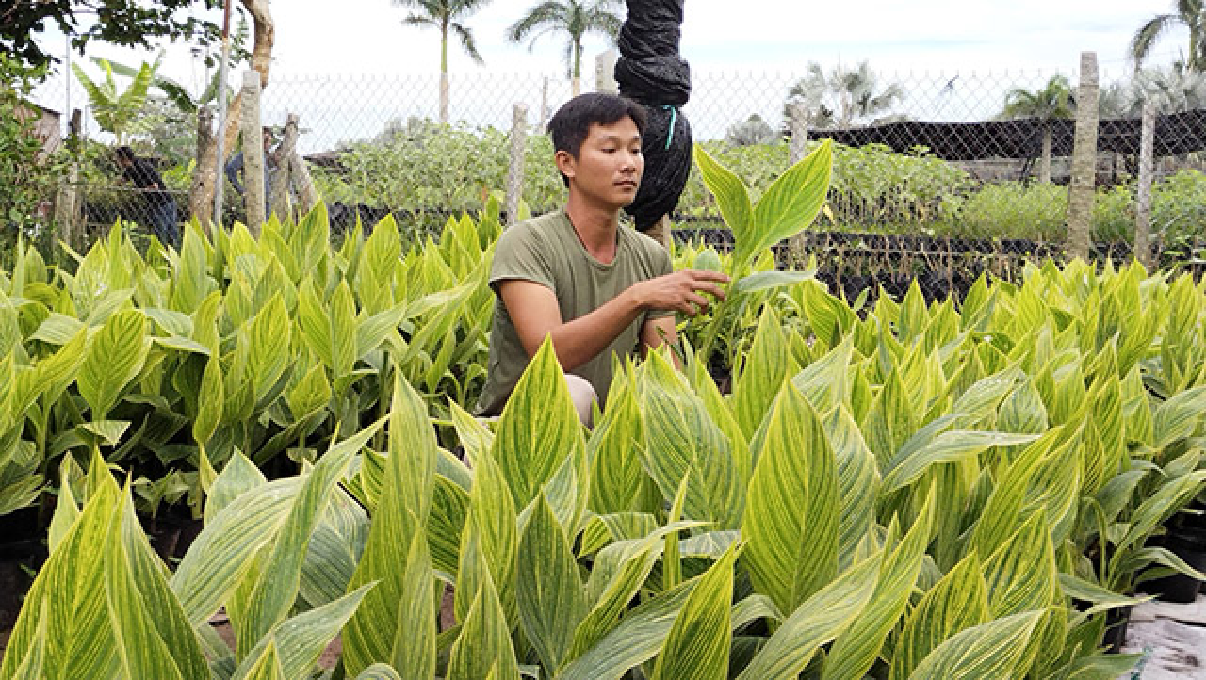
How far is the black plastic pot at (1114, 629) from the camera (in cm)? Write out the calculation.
Opposite edges: (1119, 607), (1111, 652)
Actual size: about 7.6 cm
Size in pixels = sqrt((1119 - 1111)^2 + (652 - 607)^2) = 46 px
Focal length: about 1090 px
Distance = focal length * actual size / size in pixels = 1090 * 7.6 / 46 = 180.1 cm
